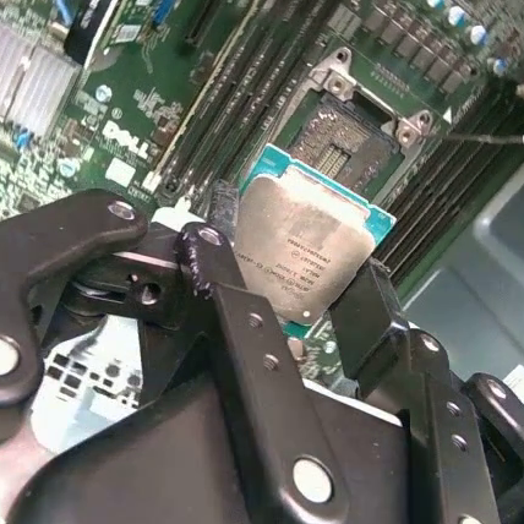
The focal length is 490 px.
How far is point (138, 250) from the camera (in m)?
0.103
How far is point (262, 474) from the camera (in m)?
0.060
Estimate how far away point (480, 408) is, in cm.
10.8
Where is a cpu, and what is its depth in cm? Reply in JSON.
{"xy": [303, 254], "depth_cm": 14.4}
